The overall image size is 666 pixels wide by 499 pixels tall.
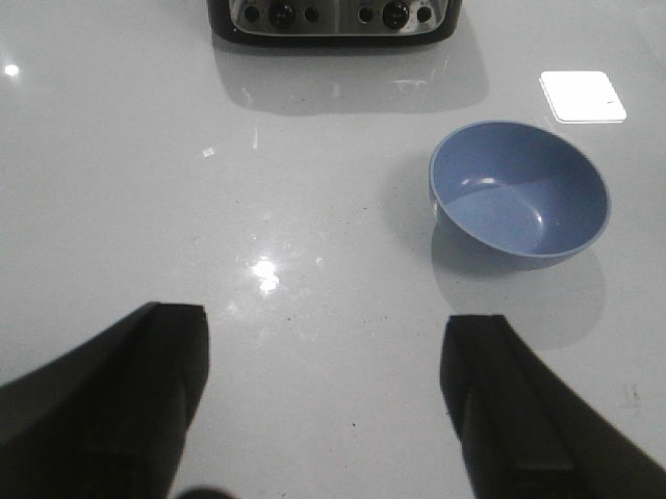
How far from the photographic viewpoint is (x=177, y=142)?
0.47 metres

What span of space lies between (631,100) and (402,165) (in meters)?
0.27

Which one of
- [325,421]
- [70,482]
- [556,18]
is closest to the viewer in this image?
[70,482]

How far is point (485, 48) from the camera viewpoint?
577 millimetres

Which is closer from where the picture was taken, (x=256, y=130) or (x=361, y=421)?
(x=361, y=421)

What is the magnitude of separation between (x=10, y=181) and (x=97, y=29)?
0.719 ft

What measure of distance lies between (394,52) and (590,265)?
0.996 ft

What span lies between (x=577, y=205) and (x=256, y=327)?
26.7cm

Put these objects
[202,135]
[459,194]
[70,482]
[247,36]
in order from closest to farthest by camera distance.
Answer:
[70,482], [459,194], [202,135], [247,36]

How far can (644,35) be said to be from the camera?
605mm

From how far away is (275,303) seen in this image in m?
0.38

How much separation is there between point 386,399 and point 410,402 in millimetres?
16

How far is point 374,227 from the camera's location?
0.43 meters

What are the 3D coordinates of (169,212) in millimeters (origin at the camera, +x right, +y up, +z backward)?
(-137, 11, -426)

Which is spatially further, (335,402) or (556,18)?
(556,18)

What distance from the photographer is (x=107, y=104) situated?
497mm

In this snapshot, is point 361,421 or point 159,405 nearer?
point 159,405

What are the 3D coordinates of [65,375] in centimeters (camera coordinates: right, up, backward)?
(-4.2, -2.3, -8.0)

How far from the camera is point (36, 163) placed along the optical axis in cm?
45.0

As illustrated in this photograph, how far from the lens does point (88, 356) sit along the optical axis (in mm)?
86

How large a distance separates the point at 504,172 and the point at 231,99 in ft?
0.89

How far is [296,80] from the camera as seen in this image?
20.91 inches

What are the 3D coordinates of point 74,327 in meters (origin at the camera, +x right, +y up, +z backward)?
(-0.184, -0.072, -0.365)
